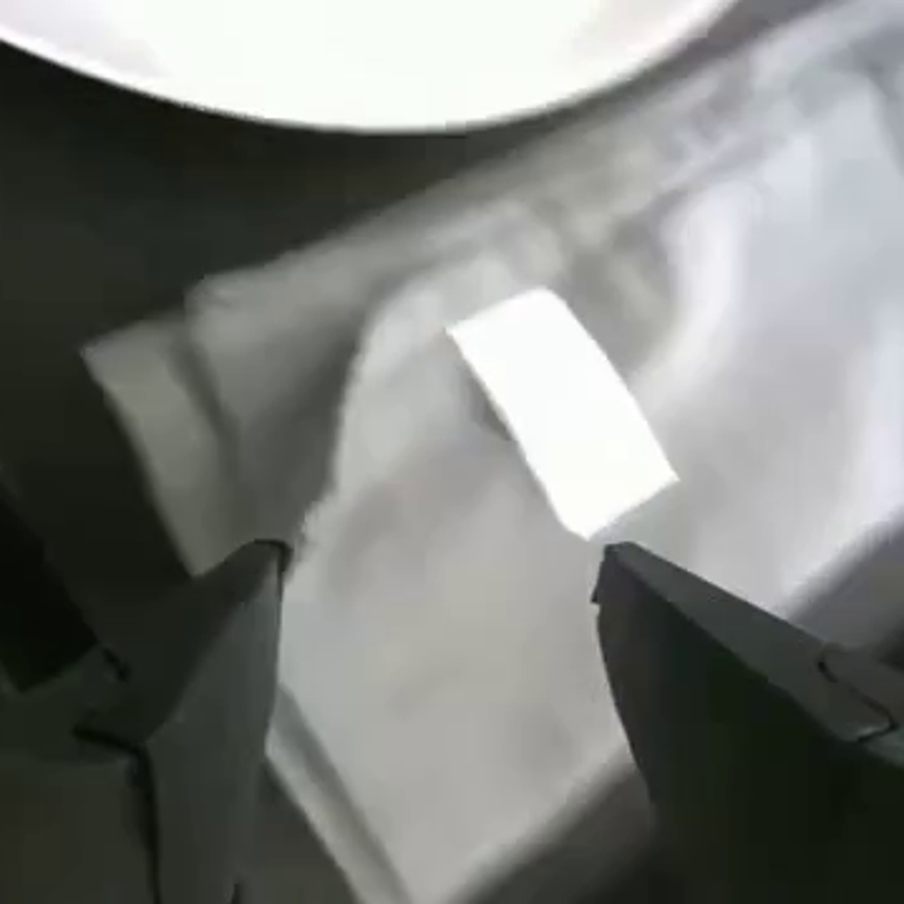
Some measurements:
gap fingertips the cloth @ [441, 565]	0.055 metres
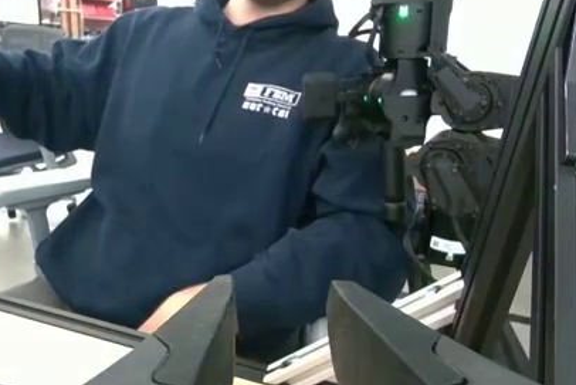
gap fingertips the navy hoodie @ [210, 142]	0.431 metres
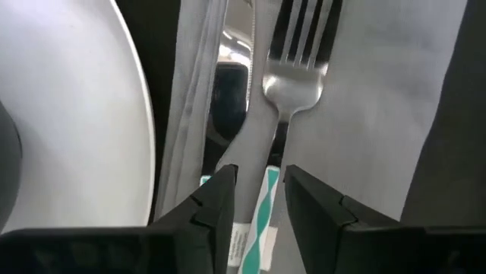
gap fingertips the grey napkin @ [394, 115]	0.067 metres
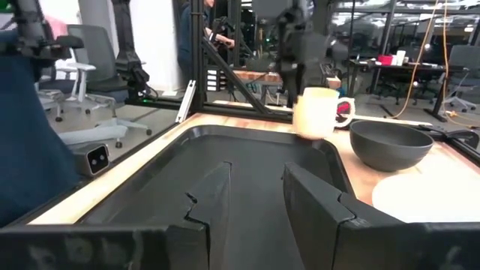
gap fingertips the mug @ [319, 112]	0.422 metres
